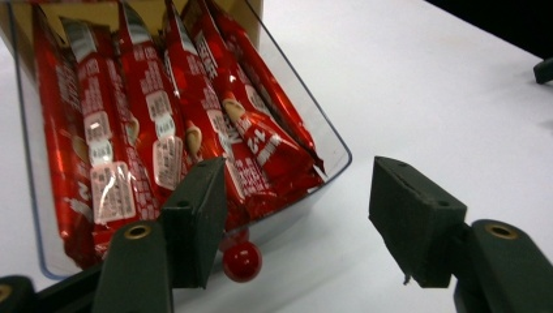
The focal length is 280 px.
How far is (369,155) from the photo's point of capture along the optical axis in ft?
0.708

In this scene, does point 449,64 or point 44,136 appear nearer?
point 44,136

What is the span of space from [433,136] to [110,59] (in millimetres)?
242

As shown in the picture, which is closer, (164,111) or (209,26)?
(164,111)

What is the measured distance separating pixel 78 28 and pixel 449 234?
198 mm

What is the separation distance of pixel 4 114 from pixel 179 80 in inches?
6.40

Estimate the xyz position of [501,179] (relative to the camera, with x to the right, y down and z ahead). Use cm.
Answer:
(17.1, 1.7, 21.3)

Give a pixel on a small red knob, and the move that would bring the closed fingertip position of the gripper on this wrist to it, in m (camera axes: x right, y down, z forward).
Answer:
(241, 260), offset (-0.024, 0.035, 0.002)

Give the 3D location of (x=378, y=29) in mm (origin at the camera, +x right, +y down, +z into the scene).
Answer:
(138, -173, 381)

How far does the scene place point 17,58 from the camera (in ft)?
0.415

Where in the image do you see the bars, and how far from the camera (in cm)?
[170, 111], 13.2 cm

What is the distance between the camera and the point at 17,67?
127 millimetres

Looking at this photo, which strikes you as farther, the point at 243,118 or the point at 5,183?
the point at 5,183

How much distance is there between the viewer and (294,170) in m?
0.132

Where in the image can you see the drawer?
[335, 162]

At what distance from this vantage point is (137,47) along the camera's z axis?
154 mm

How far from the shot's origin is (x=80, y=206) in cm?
10.3

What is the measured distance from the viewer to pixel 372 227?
0.175 m

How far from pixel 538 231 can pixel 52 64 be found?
297mm

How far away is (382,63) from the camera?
316 mm
